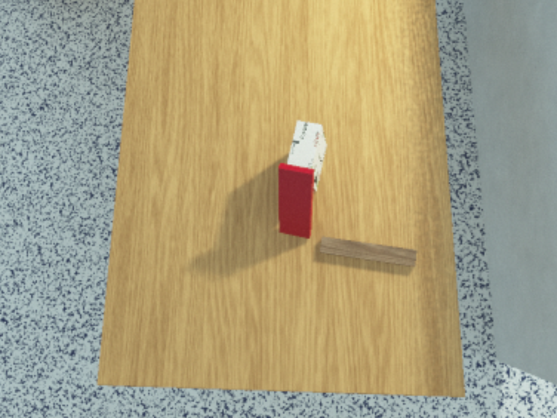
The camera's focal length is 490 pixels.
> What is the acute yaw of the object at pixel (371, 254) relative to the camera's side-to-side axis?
10 deg
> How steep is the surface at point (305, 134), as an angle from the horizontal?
0 deg
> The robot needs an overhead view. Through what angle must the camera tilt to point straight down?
15 deg
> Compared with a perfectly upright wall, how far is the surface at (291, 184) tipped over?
35 deg
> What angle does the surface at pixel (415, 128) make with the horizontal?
0 deg
